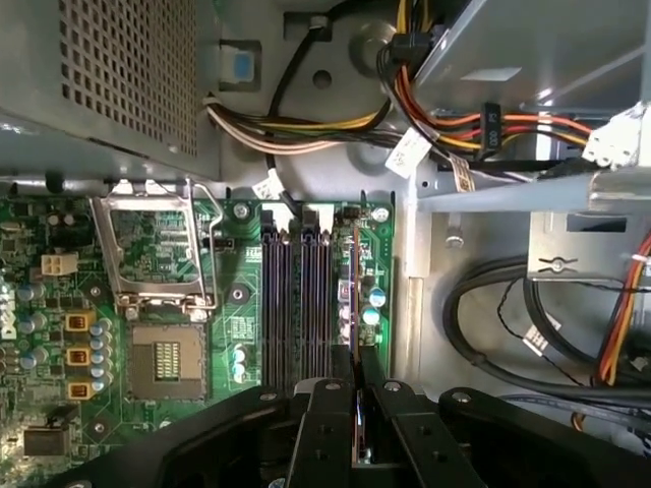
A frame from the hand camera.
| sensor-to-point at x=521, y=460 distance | 9.2 cm |
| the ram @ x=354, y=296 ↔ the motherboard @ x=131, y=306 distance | 11.6 cm |
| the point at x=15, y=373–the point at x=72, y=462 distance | 5.7 cm |
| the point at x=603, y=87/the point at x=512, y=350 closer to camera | the point at x=603, y=87 |
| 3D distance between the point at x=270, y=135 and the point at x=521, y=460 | 16.8 cm |
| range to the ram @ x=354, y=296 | 20.6 cm |
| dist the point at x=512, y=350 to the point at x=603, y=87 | 14.3 cm |
